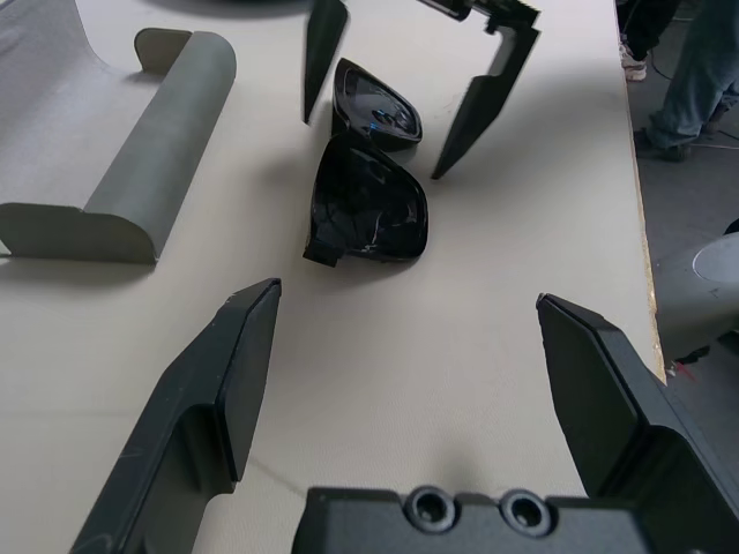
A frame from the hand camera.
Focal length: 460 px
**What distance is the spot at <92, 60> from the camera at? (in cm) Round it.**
About 26 cm.

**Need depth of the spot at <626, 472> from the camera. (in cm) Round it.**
About 8 cm.

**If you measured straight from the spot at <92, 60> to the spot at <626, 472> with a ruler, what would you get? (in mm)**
About 313 mm.

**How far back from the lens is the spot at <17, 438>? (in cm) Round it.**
About 13 cm.

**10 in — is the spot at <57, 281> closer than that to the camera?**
Yes.

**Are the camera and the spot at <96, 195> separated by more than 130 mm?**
Yes.

